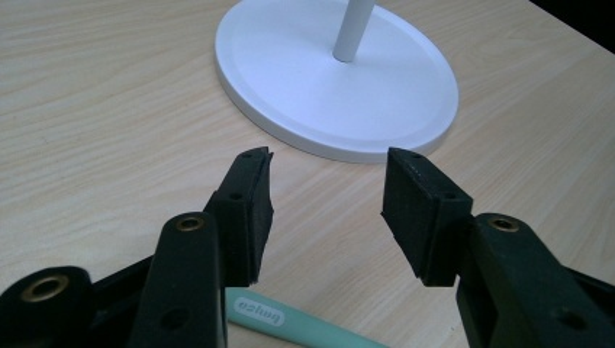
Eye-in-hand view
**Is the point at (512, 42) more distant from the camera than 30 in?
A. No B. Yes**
A.

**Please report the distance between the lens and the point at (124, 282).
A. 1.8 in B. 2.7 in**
B.

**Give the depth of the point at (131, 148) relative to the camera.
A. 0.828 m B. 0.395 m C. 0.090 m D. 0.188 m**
D.

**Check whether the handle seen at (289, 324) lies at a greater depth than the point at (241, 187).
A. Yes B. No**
A.

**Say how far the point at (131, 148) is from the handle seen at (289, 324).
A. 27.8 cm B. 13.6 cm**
B.

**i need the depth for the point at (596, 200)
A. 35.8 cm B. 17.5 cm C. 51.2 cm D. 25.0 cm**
D.

